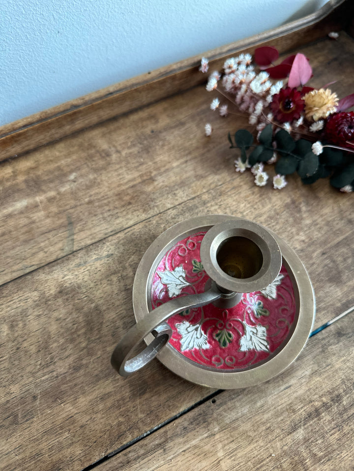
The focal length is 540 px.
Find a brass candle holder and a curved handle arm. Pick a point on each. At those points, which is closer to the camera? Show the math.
Brass candle holder: pixel (221, 296), depth ~ 31.1 cm
Curved handle arm: pixel (156, 329), depth ~ 28.0 cm
Compare the depths: 28.0 < 31.1
Closer: curved handle arm
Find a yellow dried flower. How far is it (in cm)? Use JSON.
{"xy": [319, 104], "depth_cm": 38.6}
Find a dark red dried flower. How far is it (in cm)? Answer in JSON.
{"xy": [287, 105], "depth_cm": 39.2}
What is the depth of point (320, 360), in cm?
33.0
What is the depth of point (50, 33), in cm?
36.3
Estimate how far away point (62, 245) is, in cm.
36.3
